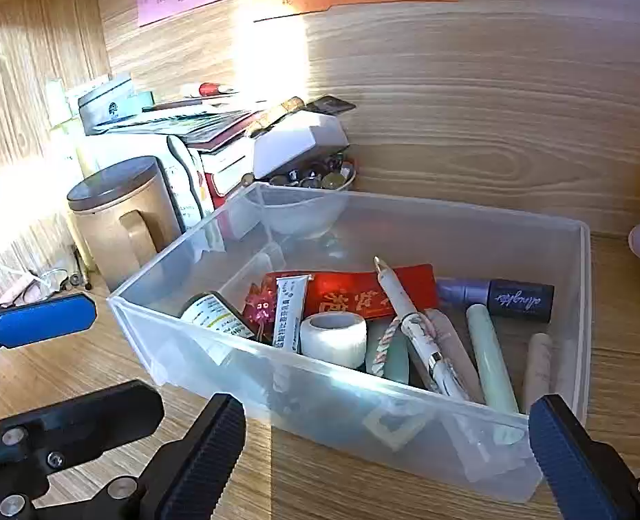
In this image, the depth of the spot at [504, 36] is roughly 29.6 centimetres.
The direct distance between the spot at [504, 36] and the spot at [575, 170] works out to 13.5 centimetres.
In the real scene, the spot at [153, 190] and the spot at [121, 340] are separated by 12.9 centimetres, point to point.
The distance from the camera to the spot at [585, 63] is 27.3 centimetres.
